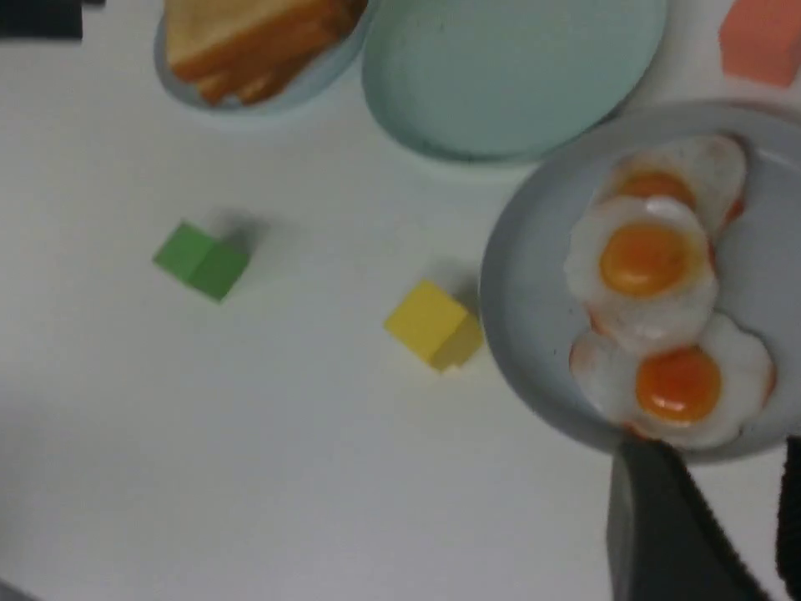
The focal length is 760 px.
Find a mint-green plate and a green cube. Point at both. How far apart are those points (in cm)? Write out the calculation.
Mint-green plate: at (497, 73), depth: about 45.7 cm
Green cube: at (201, 261), depth: about 45.2 cm
Gap in the image plane: about 21.0 cm
Depth gap = 45.7 - 45.2 = 0.5 cm
Total distance = sqrt(gap in the image plane^2 + depth gap^2) = sqrt(21.0^2 + 0.5^2) = 21.0 cm
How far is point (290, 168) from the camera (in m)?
0.50
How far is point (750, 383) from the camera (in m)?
0.33
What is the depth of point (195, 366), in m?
0.47
